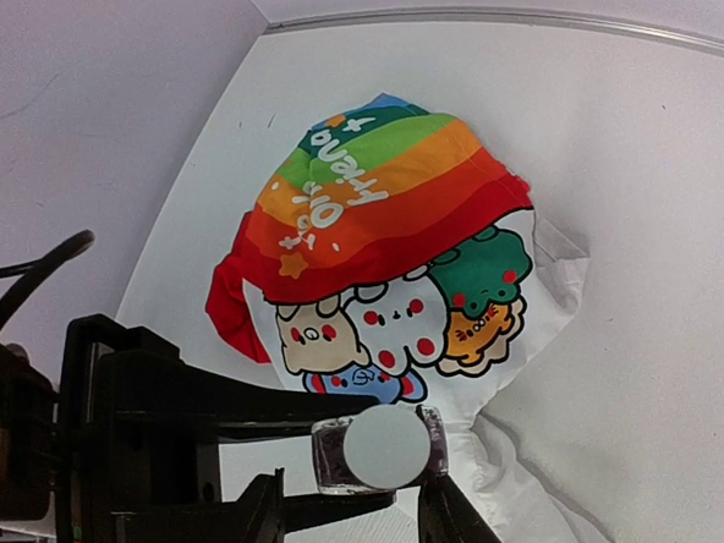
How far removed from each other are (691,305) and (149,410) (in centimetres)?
37.2

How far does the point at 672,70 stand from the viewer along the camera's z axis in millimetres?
333

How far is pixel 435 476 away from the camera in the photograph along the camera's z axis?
0.09m

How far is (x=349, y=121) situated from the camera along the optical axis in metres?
0.39

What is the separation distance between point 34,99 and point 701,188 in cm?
76.4

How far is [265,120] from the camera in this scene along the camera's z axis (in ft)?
1.85

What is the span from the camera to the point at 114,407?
103 mm

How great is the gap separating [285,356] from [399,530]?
0.602 ft

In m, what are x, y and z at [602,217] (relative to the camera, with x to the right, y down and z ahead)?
(0.212, -0.048, 0.330)

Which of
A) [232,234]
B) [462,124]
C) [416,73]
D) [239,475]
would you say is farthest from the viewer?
[232,234]

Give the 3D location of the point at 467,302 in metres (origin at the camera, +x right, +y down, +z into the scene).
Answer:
(0.077, 0.022, 0.299)

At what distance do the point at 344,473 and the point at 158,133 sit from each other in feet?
2.11

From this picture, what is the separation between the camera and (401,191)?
0.35 metres

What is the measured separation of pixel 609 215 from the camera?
32.7 cm

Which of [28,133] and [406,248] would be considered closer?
[406,248]

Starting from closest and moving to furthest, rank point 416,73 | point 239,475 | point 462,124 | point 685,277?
point 685,277 → point 462,124 → point 239,475 → point 416,73

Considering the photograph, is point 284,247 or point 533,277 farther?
point 284,247

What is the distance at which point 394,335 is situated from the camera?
0.29 meters

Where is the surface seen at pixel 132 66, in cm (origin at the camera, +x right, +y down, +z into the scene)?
(-33.9, -30.6, 51.3)

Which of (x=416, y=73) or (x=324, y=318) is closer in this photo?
(x=324, y=318)

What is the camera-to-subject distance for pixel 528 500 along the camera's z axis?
25.5 cm

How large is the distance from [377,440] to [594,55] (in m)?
0.47

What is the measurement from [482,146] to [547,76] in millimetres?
133
